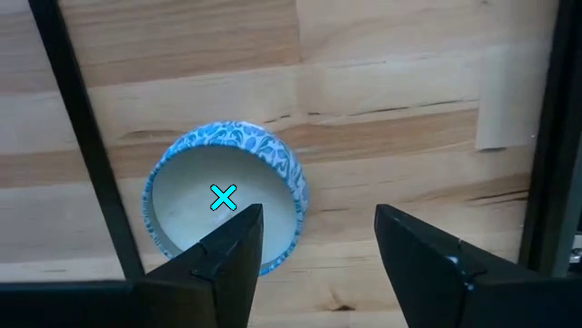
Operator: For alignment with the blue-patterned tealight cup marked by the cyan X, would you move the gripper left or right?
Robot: Left
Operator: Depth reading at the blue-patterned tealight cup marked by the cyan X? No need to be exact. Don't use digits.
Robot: Eleven centimetres
